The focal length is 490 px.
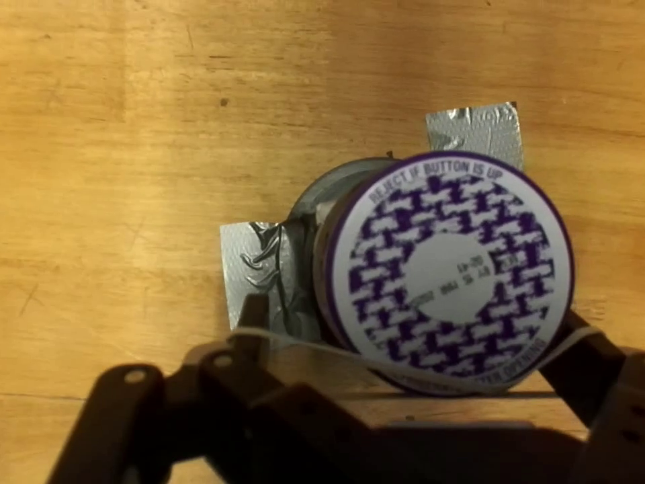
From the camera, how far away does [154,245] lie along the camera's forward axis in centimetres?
26.4

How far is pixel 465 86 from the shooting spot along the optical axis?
26.7 centimetres

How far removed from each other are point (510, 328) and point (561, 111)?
18.4 cm

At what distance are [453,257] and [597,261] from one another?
7.17 inches

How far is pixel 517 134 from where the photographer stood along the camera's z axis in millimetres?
268

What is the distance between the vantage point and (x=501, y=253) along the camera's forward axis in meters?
0.130

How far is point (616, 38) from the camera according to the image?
26.9 cm

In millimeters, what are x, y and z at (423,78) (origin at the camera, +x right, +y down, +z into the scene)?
(54, -87, 266)

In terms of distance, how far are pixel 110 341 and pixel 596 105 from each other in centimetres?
29.2

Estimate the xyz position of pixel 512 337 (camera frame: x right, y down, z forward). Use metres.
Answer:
(0.050, 0.025, 0.130)

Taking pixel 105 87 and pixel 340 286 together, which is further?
pixel 105 87

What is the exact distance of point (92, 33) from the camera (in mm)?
261

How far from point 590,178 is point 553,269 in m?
0.169

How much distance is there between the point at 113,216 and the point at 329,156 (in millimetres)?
121

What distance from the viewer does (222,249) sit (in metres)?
0.265

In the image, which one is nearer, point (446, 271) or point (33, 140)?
point (446, 271)

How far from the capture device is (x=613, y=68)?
0.883 feet

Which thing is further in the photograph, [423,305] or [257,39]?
[257,39]

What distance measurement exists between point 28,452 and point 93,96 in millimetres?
197

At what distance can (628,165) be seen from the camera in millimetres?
271

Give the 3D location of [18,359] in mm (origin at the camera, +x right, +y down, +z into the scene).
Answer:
(-165, 64, 263)
